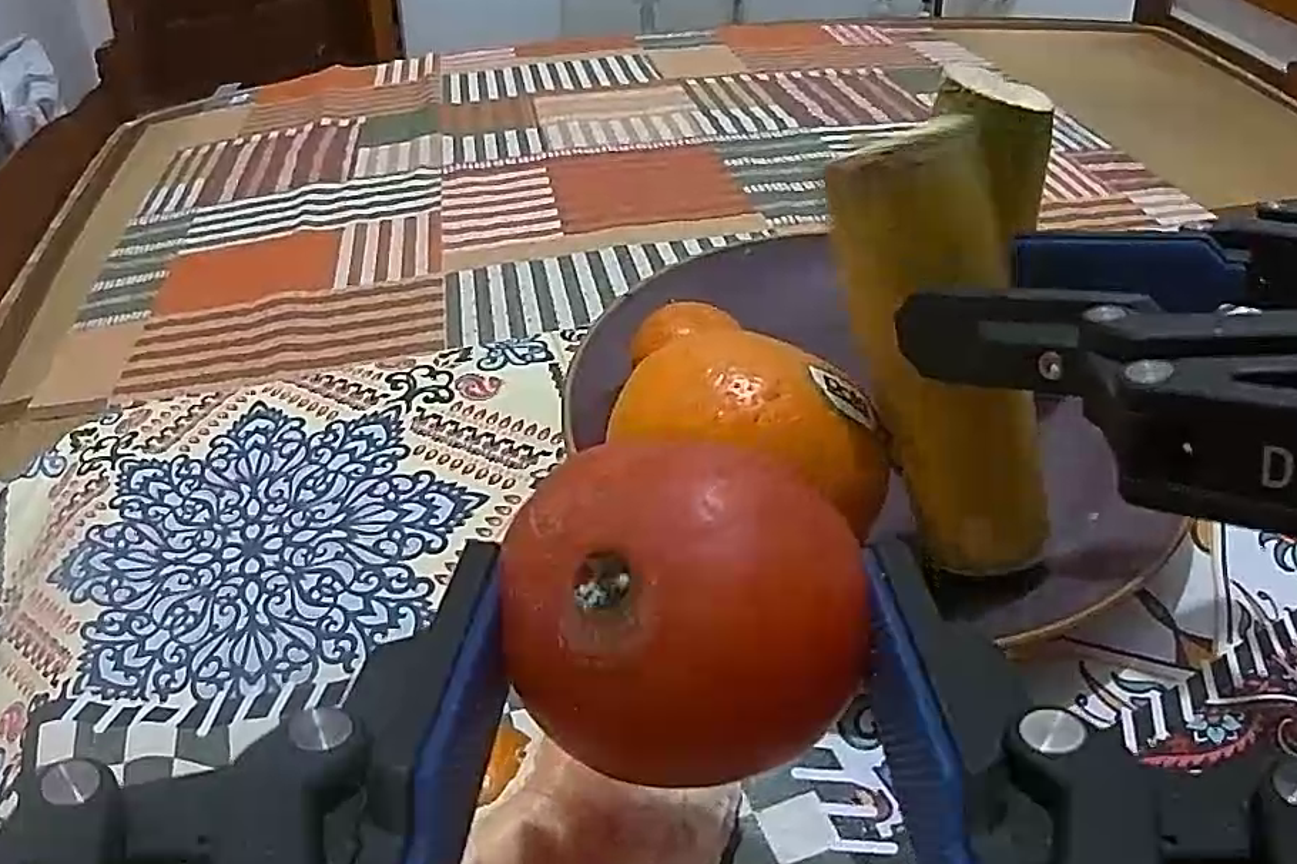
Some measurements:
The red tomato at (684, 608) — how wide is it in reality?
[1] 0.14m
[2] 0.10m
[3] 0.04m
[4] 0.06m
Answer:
3
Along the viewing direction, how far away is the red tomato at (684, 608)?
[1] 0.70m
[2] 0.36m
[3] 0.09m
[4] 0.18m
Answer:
3
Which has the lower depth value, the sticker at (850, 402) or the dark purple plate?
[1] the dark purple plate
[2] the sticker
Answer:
2
